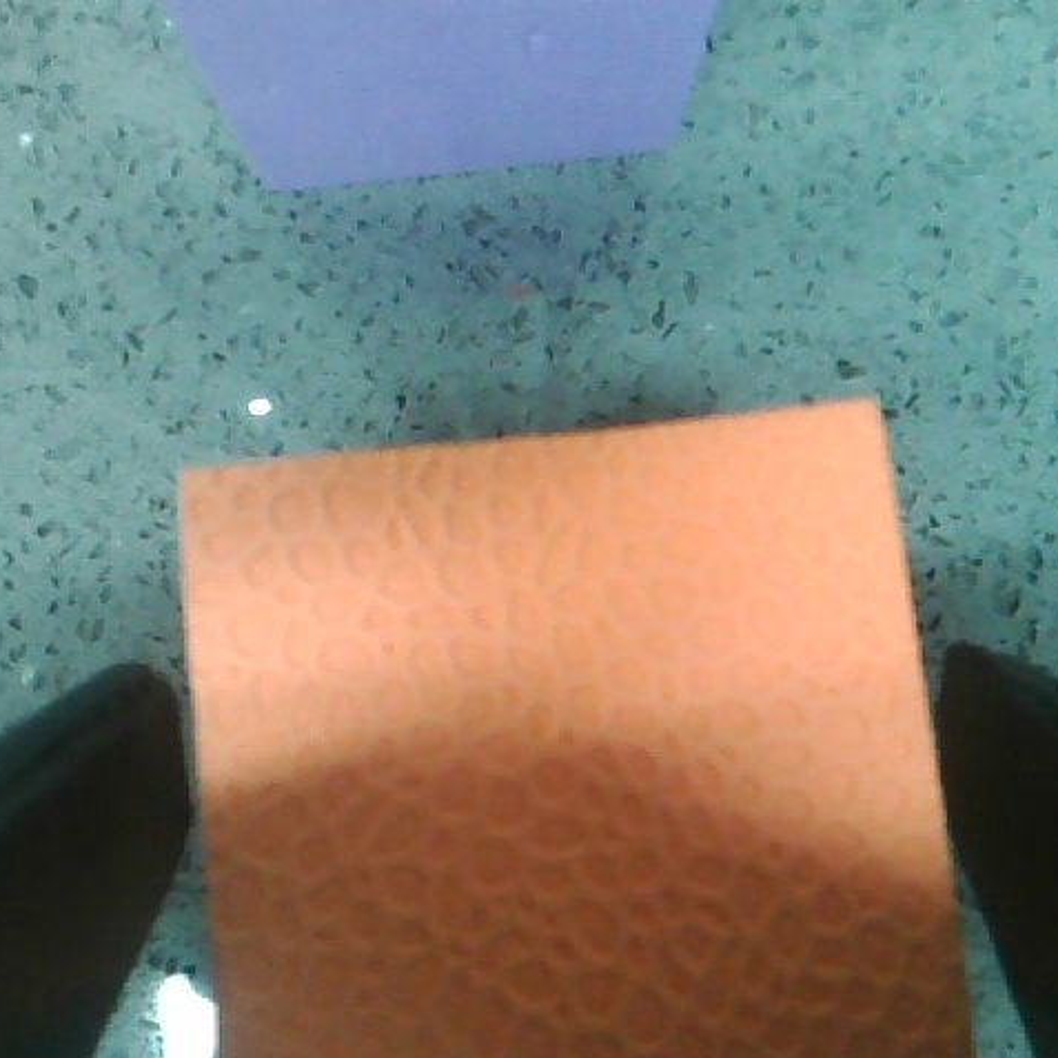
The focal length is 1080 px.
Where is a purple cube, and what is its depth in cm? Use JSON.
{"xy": [338, 89], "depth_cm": 13.2}
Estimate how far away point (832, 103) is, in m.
0.163
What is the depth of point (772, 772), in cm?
8.8
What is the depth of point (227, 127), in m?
0.160
